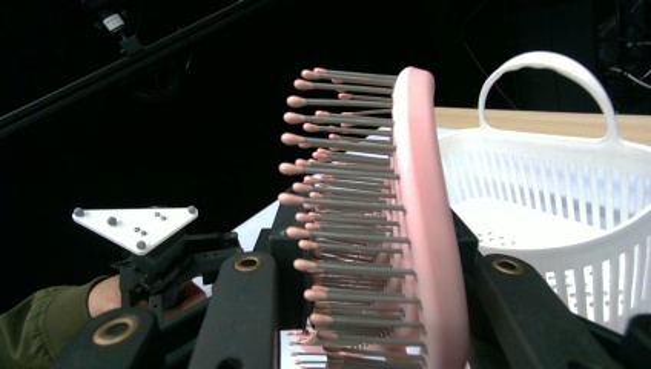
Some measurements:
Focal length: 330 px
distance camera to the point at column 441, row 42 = 128.6 centimetres
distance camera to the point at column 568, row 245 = 15.4 centimetres
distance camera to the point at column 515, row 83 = 124.4 centimetres
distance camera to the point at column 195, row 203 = 103.2 centimetres
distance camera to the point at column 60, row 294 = 33.3 centimetres
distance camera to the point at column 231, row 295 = 6.2 centimetres
